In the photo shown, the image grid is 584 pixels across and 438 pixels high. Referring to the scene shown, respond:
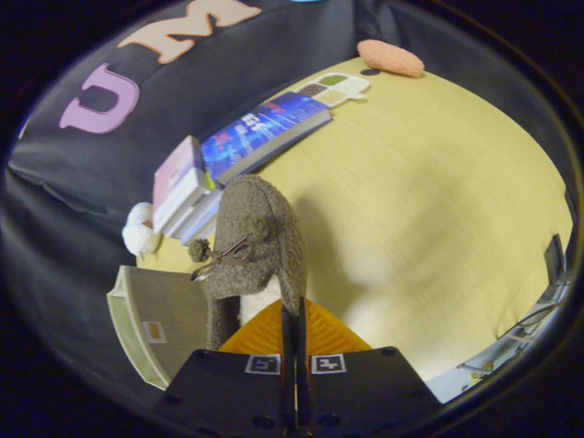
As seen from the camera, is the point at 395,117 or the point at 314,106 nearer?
the point at 395,117

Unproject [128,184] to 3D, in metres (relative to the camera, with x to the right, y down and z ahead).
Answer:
(-0.653, -0.169, 0.587)

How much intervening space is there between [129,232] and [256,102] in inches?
25.73

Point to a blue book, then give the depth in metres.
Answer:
(261, 130), 0.341 metres

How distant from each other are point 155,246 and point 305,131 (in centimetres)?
51.3

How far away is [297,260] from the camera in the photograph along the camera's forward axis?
141 millimetres

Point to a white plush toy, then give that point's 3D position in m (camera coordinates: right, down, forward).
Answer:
(139, 232), at (-0.411, 0.035, 0.422)

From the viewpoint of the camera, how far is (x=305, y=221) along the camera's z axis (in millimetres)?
279

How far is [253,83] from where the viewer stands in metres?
0.53

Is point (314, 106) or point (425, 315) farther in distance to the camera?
point (314, 106)

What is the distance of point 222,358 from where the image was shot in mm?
60

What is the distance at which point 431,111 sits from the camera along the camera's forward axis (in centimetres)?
23.9

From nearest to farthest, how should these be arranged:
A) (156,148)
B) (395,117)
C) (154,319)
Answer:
(154,319), (395,117), (156,148)

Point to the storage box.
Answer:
(158,322)

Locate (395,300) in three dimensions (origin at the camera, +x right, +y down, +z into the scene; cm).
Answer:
(11.7, 10.5, 18.6)

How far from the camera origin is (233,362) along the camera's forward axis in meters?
0.06

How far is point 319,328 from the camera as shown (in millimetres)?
95

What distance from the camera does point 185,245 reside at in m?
0.38

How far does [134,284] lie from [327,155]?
1.243 ft

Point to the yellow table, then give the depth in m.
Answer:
(419, 201), 0.213 m

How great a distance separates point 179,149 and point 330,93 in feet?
1.30

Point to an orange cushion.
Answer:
[390,57]

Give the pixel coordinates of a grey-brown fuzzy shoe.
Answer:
(258, 237)
